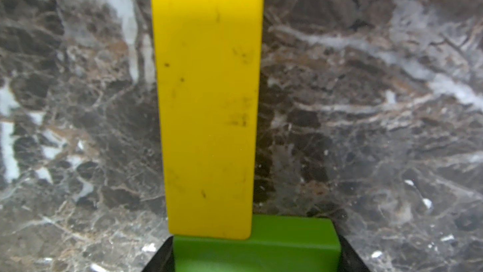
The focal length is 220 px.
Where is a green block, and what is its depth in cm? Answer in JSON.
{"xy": [274, 269], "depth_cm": 8.1}
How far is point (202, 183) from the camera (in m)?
0.07
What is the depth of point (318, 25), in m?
0.07
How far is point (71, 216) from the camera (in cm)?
9.8
